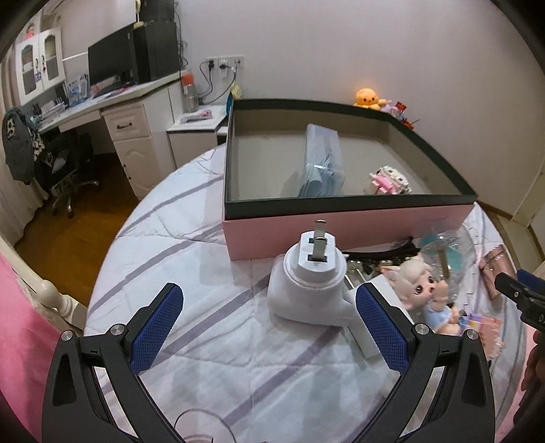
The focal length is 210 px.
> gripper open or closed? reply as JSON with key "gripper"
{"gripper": "open"}
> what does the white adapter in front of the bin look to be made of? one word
Plastic
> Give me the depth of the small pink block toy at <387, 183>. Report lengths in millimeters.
195mm
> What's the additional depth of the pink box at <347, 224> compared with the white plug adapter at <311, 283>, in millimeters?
39mm
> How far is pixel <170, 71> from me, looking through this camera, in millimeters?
894mm
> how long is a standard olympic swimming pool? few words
50 metres long
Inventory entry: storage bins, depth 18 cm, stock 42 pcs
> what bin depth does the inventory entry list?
The listed bin depth is 18 cm.
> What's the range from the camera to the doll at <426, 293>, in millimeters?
114mm
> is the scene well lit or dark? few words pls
Well lit, bright indoor light
